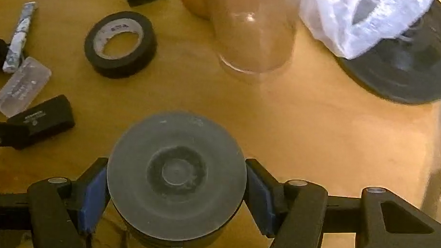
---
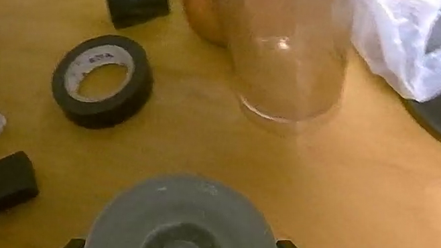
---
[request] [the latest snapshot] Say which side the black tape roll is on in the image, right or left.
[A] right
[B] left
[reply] [B] left
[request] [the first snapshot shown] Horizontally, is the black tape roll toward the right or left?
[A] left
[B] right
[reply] [A] left
